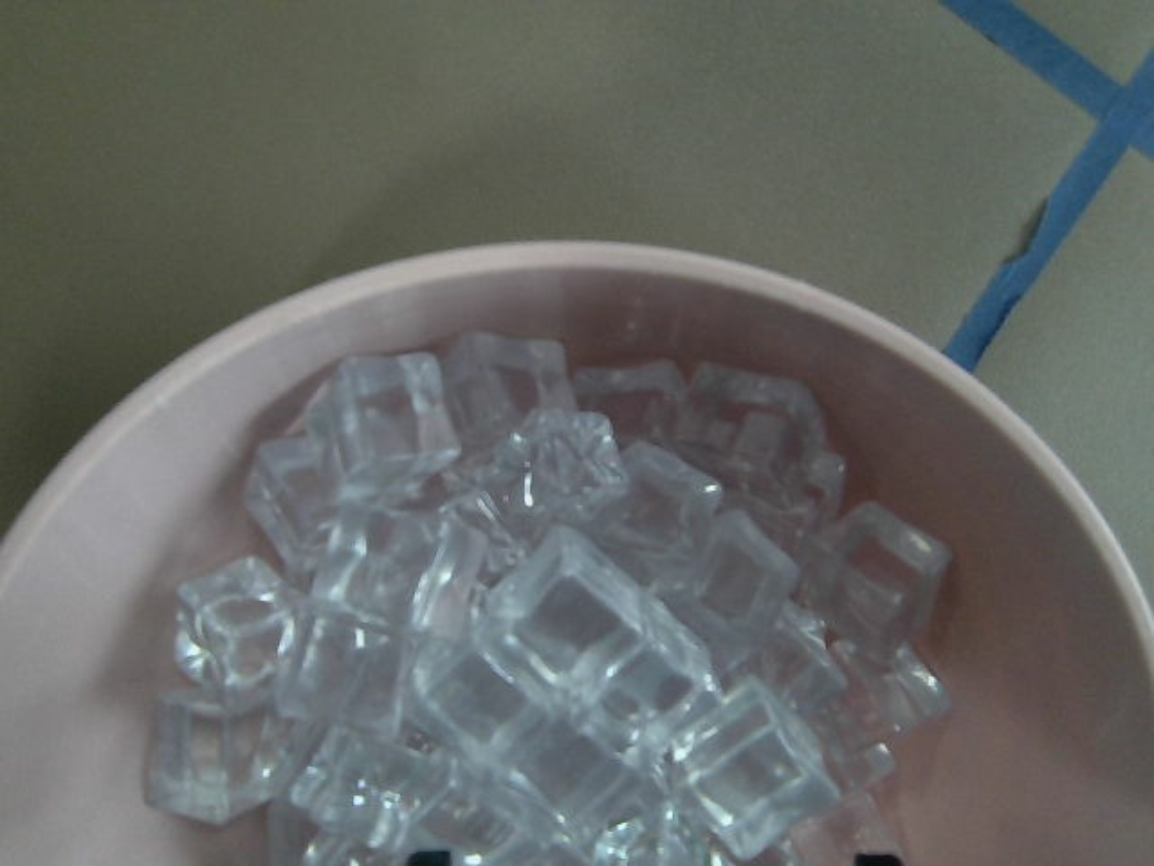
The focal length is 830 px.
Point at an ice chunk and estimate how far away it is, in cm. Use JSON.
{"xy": [383, 428], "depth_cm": 15.8}
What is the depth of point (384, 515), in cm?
15.6
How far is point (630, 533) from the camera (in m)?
0.168
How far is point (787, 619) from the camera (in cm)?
17.5
